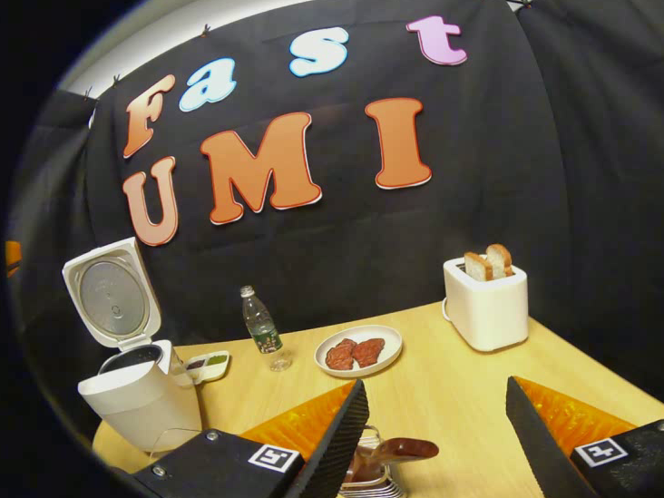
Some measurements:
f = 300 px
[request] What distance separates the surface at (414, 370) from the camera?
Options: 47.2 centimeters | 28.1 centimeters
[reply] 47.2 centimeters
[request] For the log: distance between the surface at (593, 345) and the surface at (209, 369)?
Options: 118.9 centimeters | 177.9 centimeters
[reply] 118.9 centimeters
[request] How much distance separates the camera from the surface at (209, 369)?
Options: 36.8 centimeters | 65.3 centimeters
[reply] 65.3 centimeters
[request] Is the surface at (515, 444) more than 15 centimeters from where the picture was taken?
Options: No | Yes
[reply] Yes
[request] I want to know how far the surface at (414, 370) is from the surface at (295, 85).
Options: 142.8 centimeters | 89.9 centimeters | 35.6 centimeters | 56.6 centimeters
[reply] 89.9 centimeters
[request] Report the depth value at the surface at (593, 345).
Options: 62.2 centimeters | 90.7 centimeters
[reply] 62.2 centimeters
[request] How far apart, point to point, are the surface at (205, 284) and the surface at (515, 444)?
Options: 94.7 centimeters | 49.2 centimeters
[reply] 94.7 centimeters
